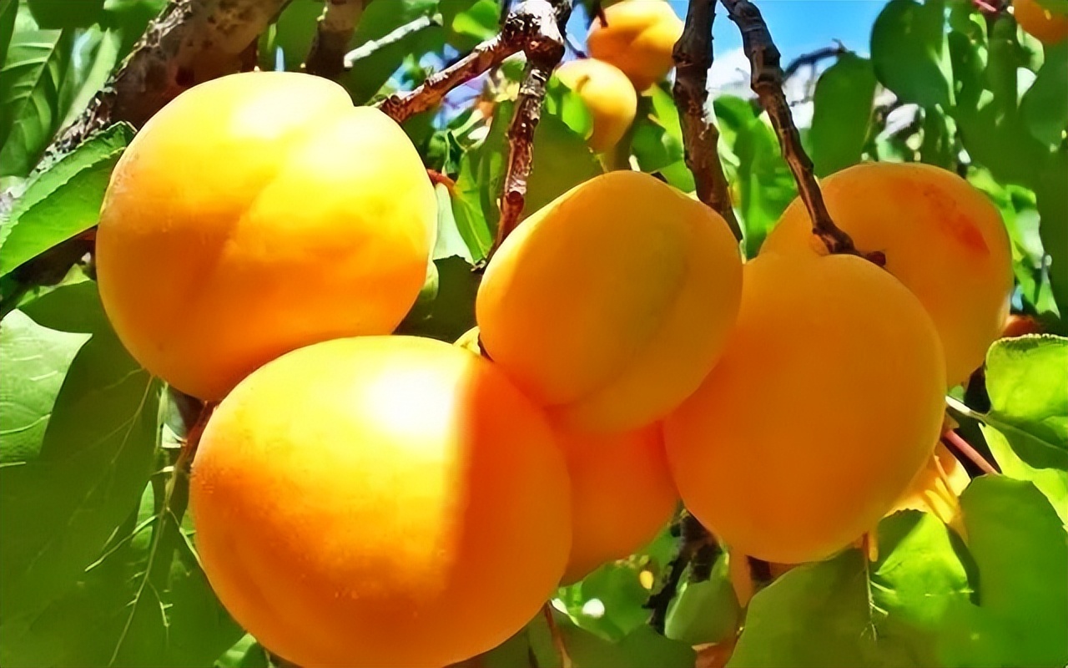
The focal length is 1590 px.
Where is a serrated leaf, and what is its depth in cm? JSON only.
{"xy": [842, 113], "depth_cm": 39.2}
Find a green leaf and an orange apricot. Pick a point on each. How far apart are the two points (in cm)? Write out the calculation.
Green leaf: at (860, 603), depth ≈ 25.9 cm
Orange apricot: at (380, 503), depth ≈ 20.8 cm
Gap across the image ≈ 7.6 cm
Depth gap = 25.9 - 20.8 = 5.1 cm
Straight-line distance = √(gap across the image² + depth gap²) = √(7.6² + 5.1²) = 9.2 cm
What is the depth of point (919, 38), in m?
0.384
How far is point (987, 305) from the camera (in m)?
0.263
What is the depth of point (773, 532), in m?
0.229
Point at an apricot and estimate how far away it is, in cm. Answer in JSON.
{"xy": [259, 227], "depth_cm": 22.5}
